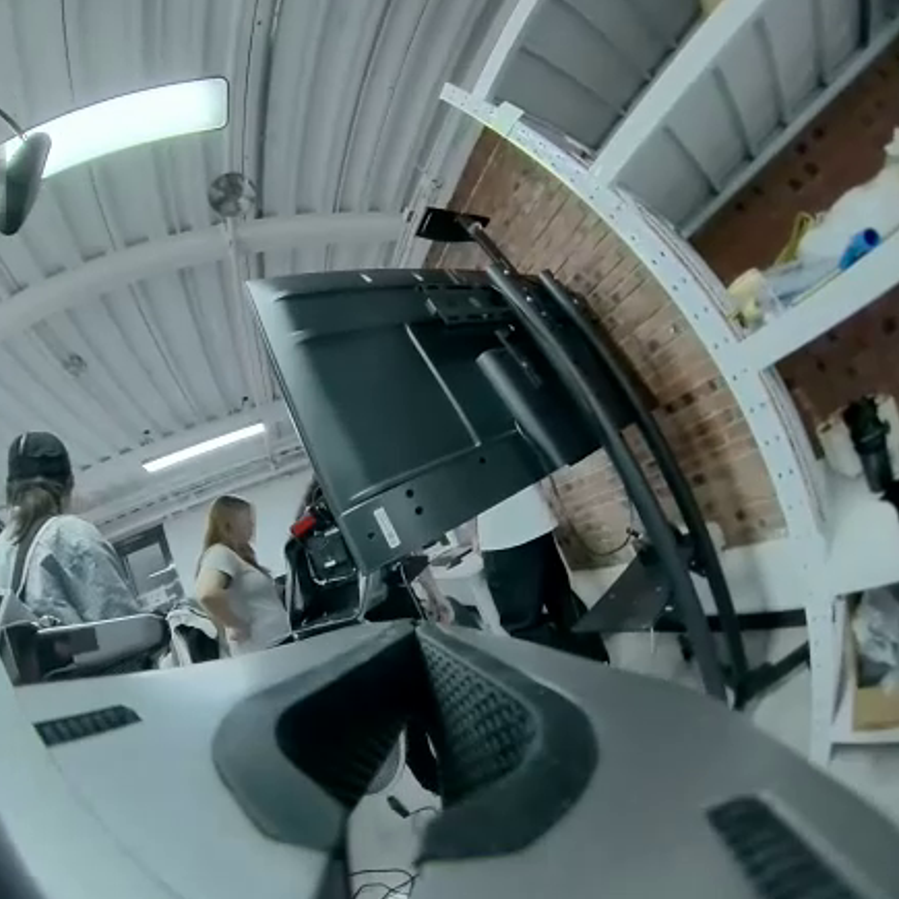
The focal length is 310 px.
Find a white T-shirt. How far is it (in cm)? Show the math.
Position in the image: (523, 517)
Opposite edges: (478, 540), (547, 506)
Size in the image = √((547 − 478)² + (540 − 506)²) = 77 px
Real size ≈ 30.5 cm
Distance from the camera = focal length × real size / size in the image = 310 × 30.5 / 77 = 122.8 cm
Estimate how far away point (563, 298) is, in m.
0.745
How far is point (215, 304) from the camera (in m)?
1.786
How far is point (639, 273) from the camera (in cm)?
88.0
